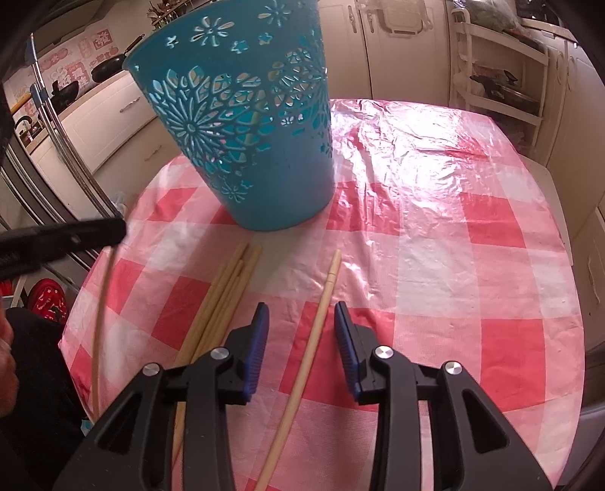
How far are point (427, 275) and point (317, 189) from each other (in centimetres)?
9.6

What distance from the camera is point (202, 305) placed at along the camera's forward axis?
0.492 ft

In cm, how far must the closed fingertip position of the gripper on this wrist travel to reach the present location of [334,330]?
1.9

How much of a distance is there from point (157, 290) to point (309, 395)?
147mm

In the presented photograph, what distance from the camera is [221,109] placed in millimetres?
93

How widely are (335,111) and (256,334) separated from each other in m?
0.321

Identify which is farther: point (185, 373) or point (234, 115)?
point (234, 115)

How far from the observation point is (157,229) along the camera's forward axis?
219 millimetres

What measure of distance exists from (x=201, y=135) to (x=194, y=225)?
0.389 feet

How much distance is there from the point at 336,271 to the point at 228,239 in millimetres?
94

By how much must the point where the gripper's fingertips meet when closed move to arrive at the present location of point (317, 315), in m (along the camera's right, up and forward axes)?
(0.008, 0.000, 0.001)

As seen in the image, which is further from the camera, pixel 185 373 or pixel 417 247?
pixel 417 247

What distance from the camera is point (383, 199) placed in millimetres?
173

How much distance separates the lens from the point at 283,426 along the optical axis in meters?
0.094

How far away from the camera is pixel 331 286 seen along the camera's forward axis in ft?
0.460

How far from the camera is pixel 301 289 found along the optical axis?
14.3 centimetres

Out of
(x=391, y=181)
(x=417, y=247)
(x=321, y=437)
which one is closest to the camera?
(x=321, y=437)

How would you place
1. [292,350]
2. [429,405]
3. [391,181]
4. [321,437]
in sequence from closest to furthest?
[429,405] < [321,437] < [292,350] < [391,181]

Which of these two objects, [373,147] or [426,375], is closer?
[426,375]

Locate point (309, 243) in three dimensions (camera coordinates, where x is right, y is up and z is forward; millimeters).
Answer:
(5, 7, 164)

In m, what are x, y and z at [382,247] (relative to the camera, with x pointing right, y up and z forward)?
(0.053, 0.004, 0.148)

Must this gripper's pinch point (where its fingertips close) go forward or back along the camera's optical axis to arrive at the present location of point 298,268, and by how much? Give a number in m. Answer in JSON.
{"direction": "forward", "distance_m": 0.024}

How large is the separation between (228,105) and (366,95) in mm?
1067

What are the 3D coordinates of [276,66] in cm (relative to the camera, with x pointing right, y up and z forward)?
(-1.2, 8.9, 8.4)

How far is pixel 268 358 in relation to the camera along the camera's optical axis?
0.120 m

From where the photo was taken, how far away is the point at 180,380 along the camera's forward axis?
0.067 m

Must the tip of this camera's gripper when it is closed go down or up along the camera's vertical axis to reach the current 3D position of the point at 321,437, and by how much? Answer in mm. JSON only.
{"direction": "down", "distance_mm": 54}
